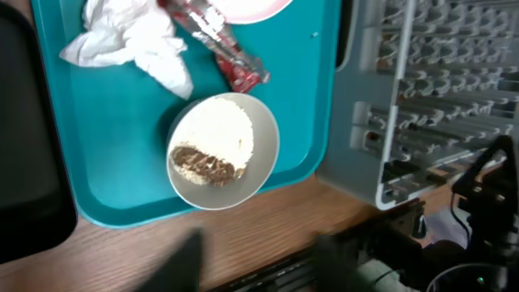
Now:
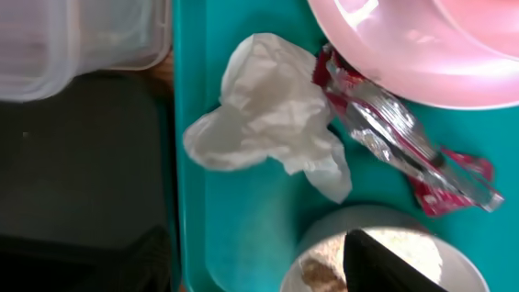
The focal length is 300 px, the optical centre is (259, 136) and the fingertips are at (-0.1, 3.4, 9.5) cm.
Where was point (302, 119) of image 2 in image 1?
[159, 28]
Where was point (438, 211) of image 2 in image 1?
[242, 90]
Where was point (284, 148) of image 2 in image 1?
[148, 48]
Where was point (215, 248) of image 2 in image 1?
[95, 169]
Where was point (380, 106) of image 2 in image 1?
[205, 14]
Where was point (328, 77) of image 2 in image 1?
[169, 0]
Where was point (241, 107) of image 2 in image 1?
[112, 25]
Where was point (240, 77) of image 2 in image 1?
[106, 3]
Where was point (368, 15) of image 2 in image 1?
out of view
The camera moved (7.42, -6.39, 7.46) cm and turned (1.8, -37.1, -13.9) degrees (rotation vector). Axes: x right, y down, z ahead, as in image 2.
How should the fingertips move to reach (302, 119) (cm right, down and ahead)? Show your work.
In image 1: (159, 28)
Lens distortion: small
Without the rotation = (159, 28) rotated by (-1.8, 37.1, 13.9) degrees = (388, 39)
Disparity in x = 388 - 302 = 86 px
Pixels from centre = 388 - 259 = 129 px
Depth = (focal length · move right - pixels from centre · move ahead) / disparity = (300 · 7.42 - 129 · 7.46) / 86 = (2226 - 962.34) / 86 = 1263.66 / 86 = 14.7 cm
Right of the camera = (x - centre x) · depth / focal length = (302 - 259) · 14.7 / 300 = 2.1 cm
Down from the camera = (y - centre y) · depth / focal length = (119 - 136) · 14.7 / 300 = -0.8 cm
Offset = (right, down, depth) - fingertips = (2.1, -0.8, 14.7) - (-0.1, 3.4, 9.5) = (2.2, -4.2, 5.2) cm
Would closing now pinch that exact spot? no
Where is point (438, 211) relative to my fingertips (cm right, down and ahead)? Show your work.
In image 1: (242, 90)
Lens distortion: small
Without the rotation = (242, 90) rotated by (-1.8, 37.1, 13.9) degrees = (472, 115)
Disparity in y = 115 - 211 = -96 px
Pixels from centre = 115 - 136 = -21 px
Depth = (focal length · move down - pixels from centre · move ahead) / disparity = (300 · (-6.39) - (-21) · 7.46) / (-96) = (-1917 - (-156.66)) / (-96) = -1760.34 / (-96) = 18.3 cm
Right of the camera ≈ 11.1 cm
Down from the camera ≈ 4.6 cm
Offset = (right, down, depth) - fingertips = (11.1, 4.6, 18.3) - (-0.1, 3.4, 9.5) = (11.2, 1.2, 8.8) cm
Would closing now pinch that exact spot? no
